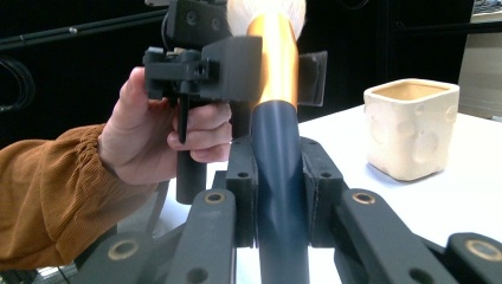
- the cup actual length (inches): 5.4
- the cup distance from lens (inches): 10.9
- camera range to the copper ferrule (inches): 3.7
